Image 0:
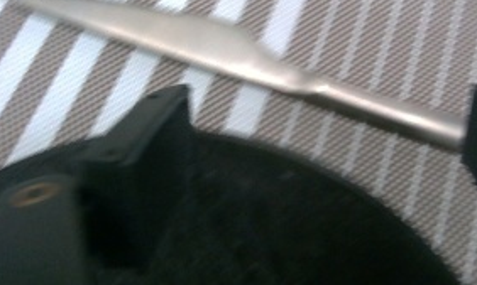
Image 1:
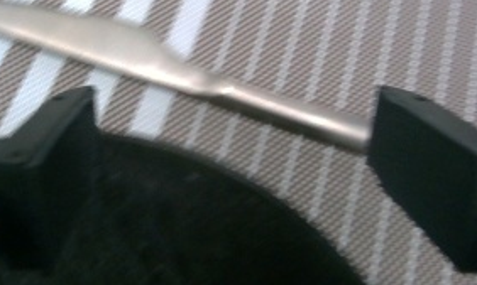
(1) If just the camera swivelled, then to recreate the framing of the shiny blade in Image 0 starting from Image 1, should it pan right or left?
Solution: Left.
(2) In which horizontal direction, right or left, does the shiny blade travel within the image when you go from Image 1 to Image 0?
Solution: Right.
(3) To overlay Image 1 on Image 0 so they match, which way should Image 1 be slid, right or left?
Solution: Right.
